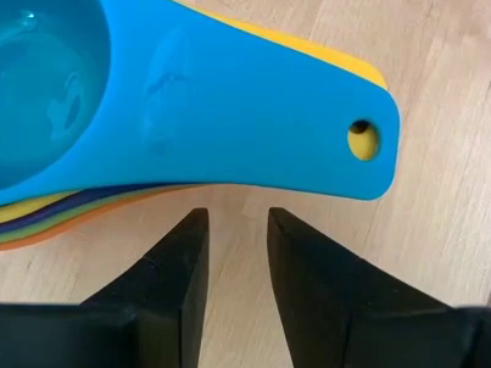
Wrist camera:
Query: how far should the hand go to the side and up or down to be in front of the light blue cup at 51,90
Answer in centimeters.
Result: left: 5.0 cm, up: 3.5 cm
Query: From where this photo was taken, how far away is the light blue cup at 51,90 (centimeters)?
Result: 10.5 cm
